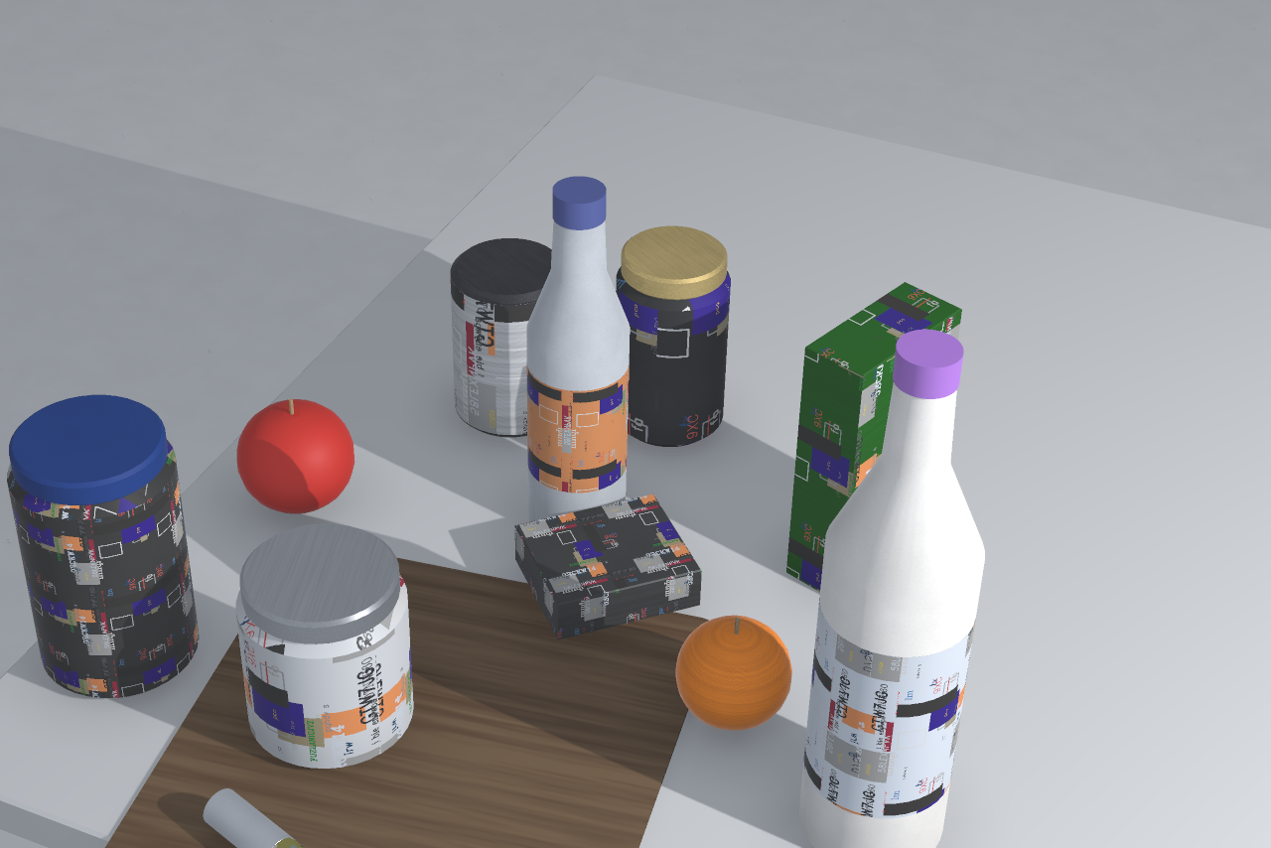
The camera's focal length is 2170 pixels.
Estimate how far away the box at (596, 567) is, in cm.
126.7
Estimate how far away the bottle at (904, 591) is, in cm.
101.0
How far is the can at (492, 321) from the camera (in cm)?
139.4
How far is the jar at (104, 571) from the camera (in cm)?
120.0
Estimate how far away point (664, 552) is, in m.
1.269
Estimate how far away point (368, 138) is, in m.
3.024
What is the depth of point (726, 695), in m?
1.157
